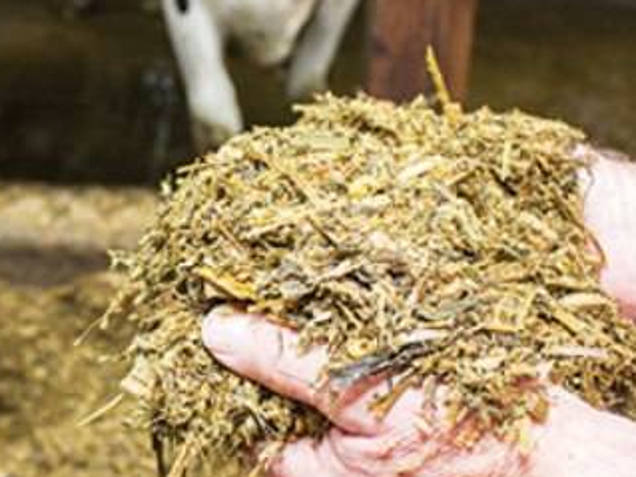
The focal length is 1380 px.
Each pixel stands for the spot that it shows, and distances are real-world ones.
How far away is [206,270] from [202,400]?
0.13 metres

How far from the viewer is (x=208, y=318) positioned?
4.52ft

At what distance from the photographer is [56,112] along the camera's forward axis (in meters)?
5.17

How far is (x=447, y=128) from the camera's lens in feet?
5.33

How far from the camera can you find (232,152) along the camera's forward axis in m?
1.54

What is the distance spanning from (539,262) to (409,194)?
0.49 ft

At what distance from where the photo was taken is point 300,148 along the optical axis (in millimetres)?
1553

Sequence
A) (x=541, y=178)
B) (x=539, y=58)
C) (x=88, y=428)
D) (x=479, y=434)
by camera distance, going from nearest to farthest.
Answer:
(x=479, y=434)
(x=541, y=178)
(x=88, y=428)
(x=539, y=58)

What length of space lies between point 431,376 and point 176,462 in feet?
0.90

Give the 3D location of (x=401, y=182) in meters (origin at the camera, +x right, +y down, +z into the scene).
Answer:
(0.09, -0.06, 1.47)

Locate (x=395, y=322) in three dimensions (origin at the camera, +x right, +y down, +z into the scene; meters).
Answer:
(0.07, 0.08, 1.30)

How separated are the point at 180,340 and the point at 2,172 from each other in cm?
345

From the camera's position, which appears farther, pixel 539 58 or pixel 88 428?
pixel 539 58

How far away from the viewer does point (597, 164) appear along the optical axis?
1726 millimetres

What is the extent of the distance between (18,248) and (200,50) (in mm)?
1078

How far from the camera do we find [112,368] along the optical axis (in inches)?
124

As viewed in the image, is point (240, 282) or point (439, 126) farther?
point (439, 126)

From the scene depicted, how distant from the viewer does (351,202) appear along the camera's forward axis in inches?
56.2

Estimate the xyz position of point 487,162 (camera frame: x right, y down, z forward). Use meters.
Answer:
(0.19, -0.08, 1.57)

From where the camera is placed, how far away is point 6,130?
16.4 feet

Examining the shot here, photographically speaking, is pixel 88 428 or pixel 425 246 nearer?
pixel 425 246

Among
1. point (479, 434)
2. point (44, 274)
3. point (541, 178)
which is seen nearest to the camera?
point (479, 434)

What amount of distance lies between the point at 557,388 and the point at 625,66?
4622 millimetres
